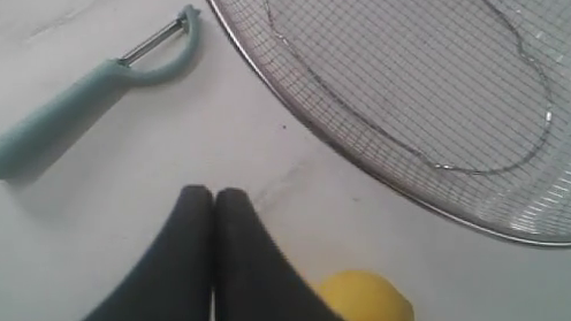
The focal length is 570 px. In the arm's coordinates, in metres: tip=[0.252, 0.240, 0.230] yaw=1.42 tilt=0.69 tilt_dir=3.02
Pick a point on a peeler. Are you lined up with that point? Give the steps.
Peeler: at (77, 114)
Spot straight below the gripper: (217, 262)
Offset right in the picture ≈ -0.086 m
Offset up in the picture ≈ 0.086 m
Picture right, in the arm's axes = (cos(yaw), sin(yaw)) = (cos(1.42), sin(1.42)) = (0.150, 0.989)
Picture up, in the arm's axes = (-sin(yaw), cos(yaw)) = (-0.989, 0.150)
Move = offset right × picture right + offset up × picture up = -0.086 × (0.150, 0.989) + 0.086 × (-0.989, 0.150) = (-0.098, -0.072) m
Goal = tip + move = (0.252, 0.240) + (-0.098, -0.072) = (0.154, 0.168) m
Distance to move = √((-0.098)² + (-0.072)²) = 0.122 m
Lined up (within 0.02 m)? 0.122 ≥ 0.02, so no
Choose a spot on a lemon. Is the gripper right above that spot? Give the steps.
Lemon: at (371, 315)
Spot straight below the gripper: (217, 262)
Offset right in the picture ≈ 0.073 m
Offset up in the picture ≈ -0.024 m
Picture right, in the arm's axes = (cos(yaw), sin(yaw)) = (cos(1.42), sin(1.42)) = (0.150, 0.989)
Picture up, in the arm's axes = (-sin(yaw), cos(yaw)) = (-0.989, 0.150)
Move = offset right × picture right + offset up × picture up = 0.073 × (0.150, 0.989) + (-0.024) × (-0.989, 0.150) = (0.035, 0.069) m
Goal = tip + move = (0.252, 0.240) + (0.035, 0.069) = (0.287, 0.309) m
Distance to move = √(0.035² + 0.069²) = 0.077 m
Lined up (within 0.02 m)? 0.077 ≥ 0.02, so no
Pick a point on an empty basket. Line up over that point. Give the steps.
Empty basket: at (227, 2)
Spot straight below the gripper: (217, 262)
Offset right in the picture ≈ 0.006 m
Offset up in the picture ≈ 0.149 m
Picture right, in the arm's axes = (cos(yaw), sin(yaw)) = (cos(1.42), sin(1.42)) = (0.150, 0.989)
Picture up, in the arm's axes = (-sin(yaw), cos(yaw)) = (-0.989, 0.150)
Move = offset right × picture right + offset up × picture up = 0.006 × (0.150, 0.989) + 0.149 × (-0.989, 0.150) = (-0.146, 0.028) m
Goal = tip + move = (0.252, 0.240) + (-0.146, 0.028) = (0.106, 0.268) m
Distance to move = √((-0.146)² + 0.028²) = 0.149 m
Lined up before moving (within 0.02 m)? 0.149 ≥ 0.02, so no
